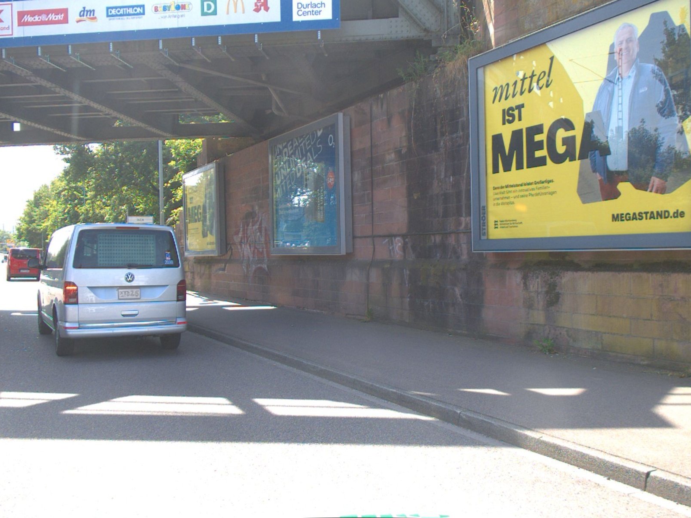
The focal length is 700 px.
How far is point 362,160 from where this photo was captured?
14.0 meters

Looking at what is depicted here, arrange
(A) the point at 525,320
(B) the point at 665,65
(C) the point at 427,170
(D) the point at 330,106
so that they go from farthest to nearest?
(D) the point at 330,106, (C) the point at 427,170, (A) the point at 525,320, (B) the point at 665,65

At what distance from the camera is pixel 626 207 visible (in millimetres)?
8193

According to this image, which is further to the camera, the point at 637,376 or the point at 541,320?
the point at 541,320

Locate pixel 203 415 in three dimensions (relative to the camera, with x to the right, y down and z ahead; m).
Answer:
(-1.39, 1.46, 6.84)

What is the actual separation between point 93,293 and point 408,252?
5.52 meters

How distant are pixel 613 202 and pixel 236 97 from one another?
38.8ft

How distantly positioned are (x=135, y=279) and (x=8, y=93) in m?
10.9

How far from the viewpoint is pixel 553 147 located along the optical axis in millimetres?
9154

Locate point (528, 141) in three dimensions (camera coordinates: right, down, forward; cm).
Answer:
(253, -154, 955)

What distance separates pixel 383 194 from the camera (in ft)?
43.9

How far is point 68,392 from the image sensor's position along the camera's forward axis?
7899 mm

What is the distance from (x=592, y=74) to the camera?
28.1ft

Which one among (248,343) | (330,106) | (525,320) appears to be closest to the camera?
(525,320)

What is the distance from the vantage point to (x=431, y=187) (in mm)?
11941

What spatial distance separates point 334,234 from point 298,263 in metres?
2.09

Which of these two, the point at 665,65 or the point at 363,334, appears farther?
the point at 363,334

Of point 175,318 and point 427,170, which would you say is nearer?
point 175,318

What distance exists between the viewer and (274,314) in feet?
52.4

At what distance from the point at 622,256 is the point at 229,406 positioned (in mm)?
5049

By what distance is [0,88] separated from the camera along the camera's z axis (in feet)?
55.1

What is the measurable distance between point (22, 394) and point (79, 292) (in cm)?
207

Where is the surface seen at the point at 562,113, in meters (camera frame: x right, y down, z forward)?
(2.82, -1.81, 9.02)
